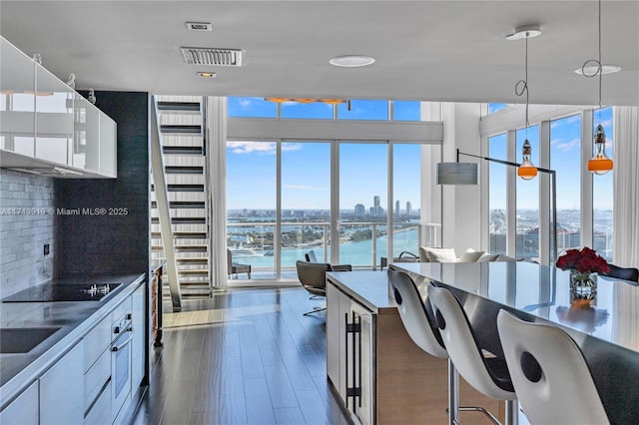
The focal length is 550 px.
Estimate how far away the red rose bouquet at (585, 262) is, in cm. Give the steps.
Edges: (556, 263), (608, 266)
Physical size ≈ 24.8 cm
Size in pixels = √((608 - 556)² + (266 - 263)²) = 52 px
Depth = focal length · physical size / size in pixels = 550 · 24.8 / 52 = 262.3 cm
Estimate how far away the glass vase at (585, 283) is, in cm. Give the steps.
Edges: (583, 273), (583, 299)
Physical size ≈ 12.2 cm
Size in pixels = 299 - 273 = 26 px
Depth = focal length · physical size / size in pixels = 550 · 12.2 / 26 = 258.1 cm
